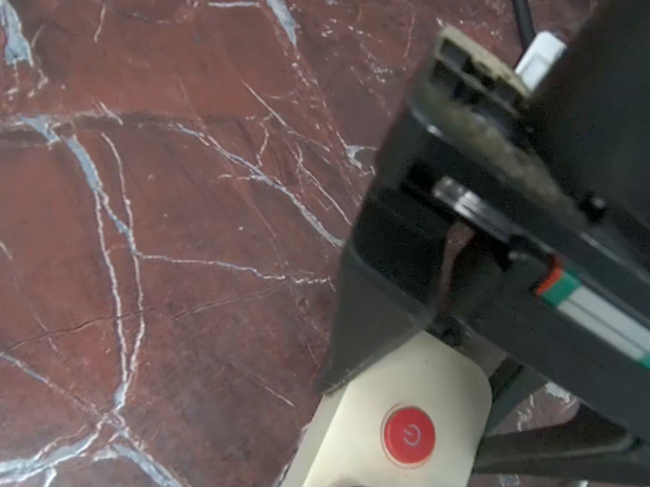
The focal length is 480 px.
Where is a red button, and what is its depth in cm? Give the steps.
Pixel: (408, 431)
Opposite edges: (383, 436), (435, 436)
Span in the image = 435 - 383 = 52 px
Real span ~ 1.6 cm
Distance = focal length * real span / span in the image = 480 * 1.6 / 52 = 14.8 cm
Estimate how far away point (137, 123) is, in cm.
17.9
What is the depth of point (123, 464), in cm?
14.7
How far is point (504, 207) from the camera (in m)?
0.08
